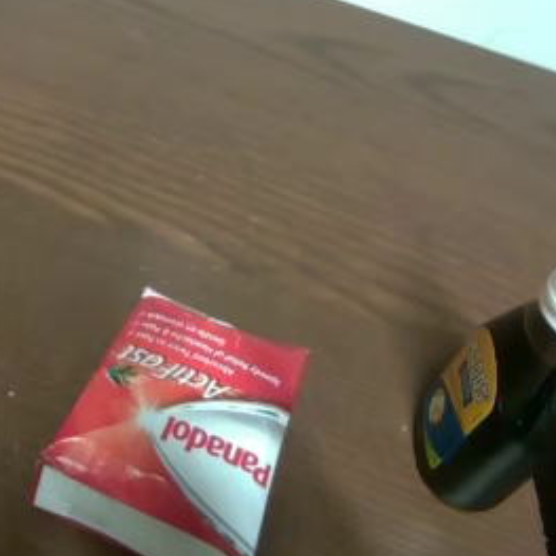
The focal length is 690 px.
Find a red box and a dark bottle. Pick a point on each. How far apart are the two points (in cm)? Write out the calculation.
Red box: at (159, 457), depth ≈ 21.7 cm
Dark bottle: at (531, 364), depth ≈ 22.1 cm
Difference in the image plane ≈ 12.4 cm
Depth difference = 22.1 - 21.7 = 0.4 cm
Distance = √(difference in the image plane² + depth difference²) = √(12.4² + 0.4²) = 12.4 cm
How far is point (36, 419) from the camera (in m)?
0.25
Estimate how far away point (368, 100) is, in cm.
48.0
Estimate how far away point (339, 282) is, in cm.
34.1
